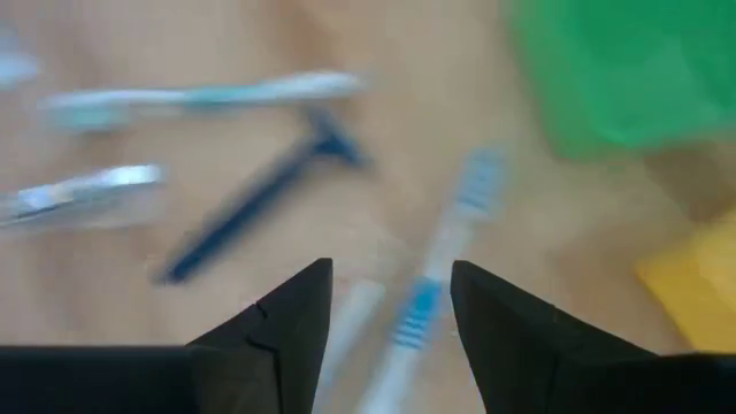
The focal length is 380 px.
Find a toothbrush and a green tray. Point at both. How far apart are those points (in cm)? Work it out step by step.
Toothbrush: at (85, 110), depth ≈ 19.5 cm
Green tray: at (629, 59), depth ≈ 18.9 cm
Gap across the image ≈ 28.3 cm
Depth gap = 19.5 - 18.9 = 0.6 cm
Straight-line distance = √(gap across the image² + depth gap²) = √(28.3² + 0.6²) = 28.3 cm
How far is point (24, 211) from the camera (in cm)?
18.6
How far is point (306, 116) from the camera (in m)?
0.196
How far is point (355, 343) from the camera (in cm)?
17.3
